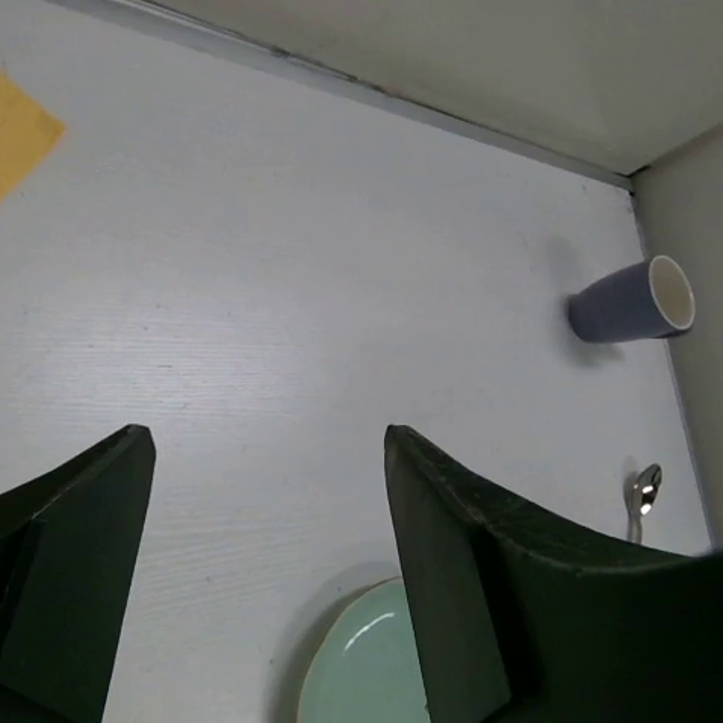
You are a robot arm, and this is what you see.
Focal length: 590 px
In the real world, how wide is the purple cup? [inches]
3 inches.
